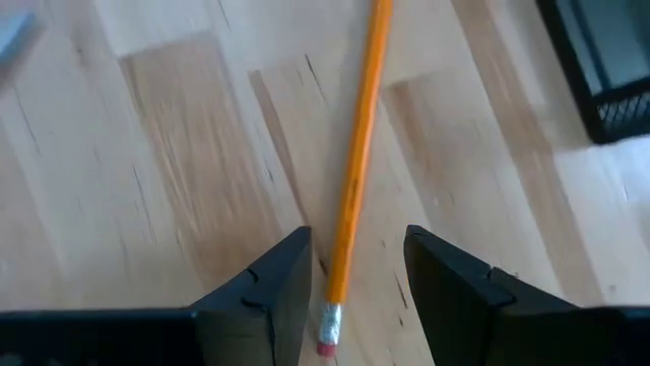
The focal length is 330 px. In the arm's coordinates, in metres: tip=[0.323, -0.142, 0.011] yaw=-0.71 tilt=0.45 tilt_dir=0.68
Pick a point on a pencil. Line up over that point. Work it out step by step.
Pencil: pixel (354, 162)
Where the gripper would land: (356, 236)
Error right in the image ~ -0.001 m
Error up in the image ~ 0.028 m
Image right, in the arm's axes = (cos(yaw), sin(yaw)) = (cos(-0.71), sin(-0.71)) = (0.758, -0.652)
Image up, in the arm's axes = (-sin(yaw), cos(yaw)) = (0.652, 0.758)
Move = error right * image right + error up * image up = -0.001 * (0.758, -0.652) + 0.028 * (0.652, 0.758) = (0.017, 0.022) m
Target = tip + move = (0.323, -0.142) + (0.017, 0.022) = (0.340, -0.120) m
Length of the move = sqrt(0.017**2 + 0.022**2) = 0.028 m
Lined up to begin with (within 0.02 m)? 0.028 >= 0.02, so no
